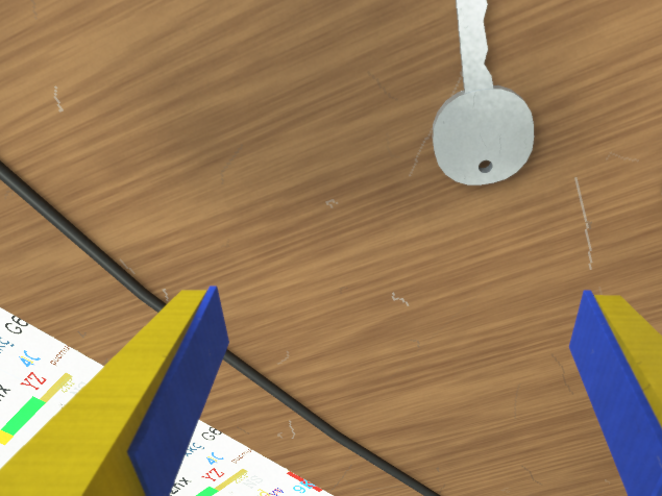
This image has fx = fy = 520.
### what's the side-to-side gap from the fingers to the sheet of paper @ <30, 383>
140 millimetres to the left

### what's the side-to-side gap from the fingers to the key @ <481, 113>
22 millimetres to the right

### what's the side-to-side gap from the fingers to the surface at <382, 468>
5 millimetres to the left

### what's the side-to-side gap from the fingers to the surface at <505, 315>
38 millimetres to the right

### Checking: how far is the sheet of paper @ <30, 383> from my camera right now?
200 millimetres

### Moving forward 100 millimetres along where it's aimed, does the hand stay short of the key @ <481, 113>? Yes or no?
No

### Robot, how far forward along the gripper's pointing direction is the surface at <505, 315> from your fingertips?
70 millimetres

